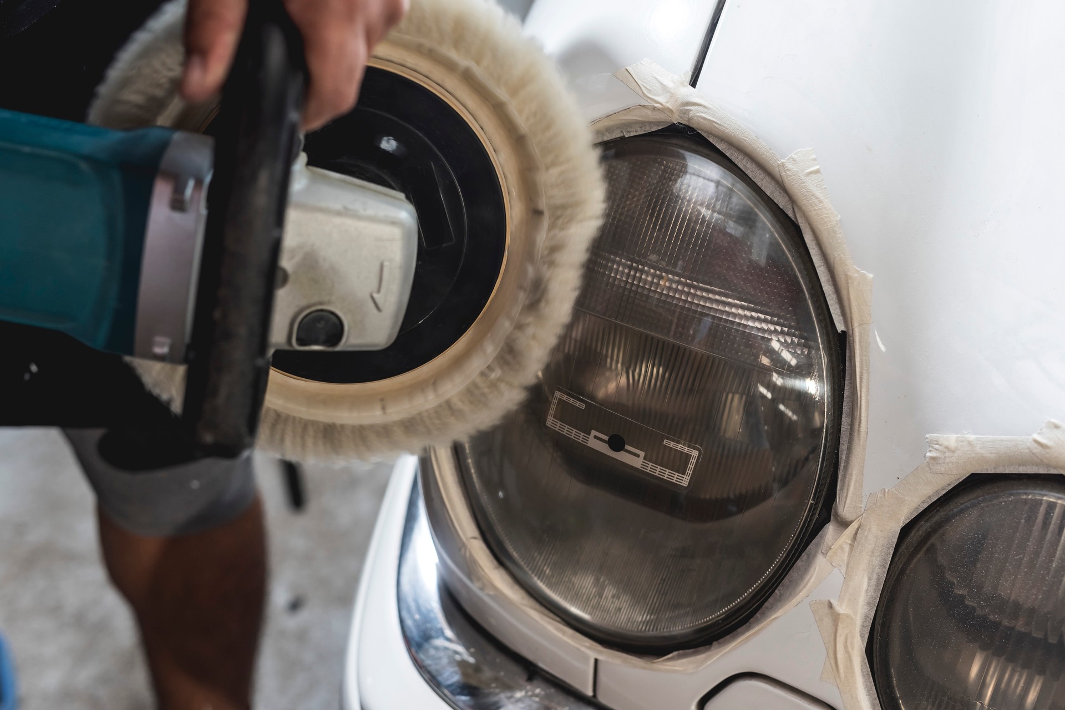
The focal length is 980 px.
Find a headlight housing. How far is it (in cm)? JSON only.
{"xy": [672, 410], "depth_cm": 42.3}
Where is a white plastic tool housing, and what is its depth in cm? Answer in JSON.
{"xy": [345, 259], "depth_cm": 38.1}
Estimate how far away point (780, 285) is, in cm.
40.2
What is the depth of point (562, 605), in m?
0.477
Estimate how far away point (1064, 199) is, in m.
0.374
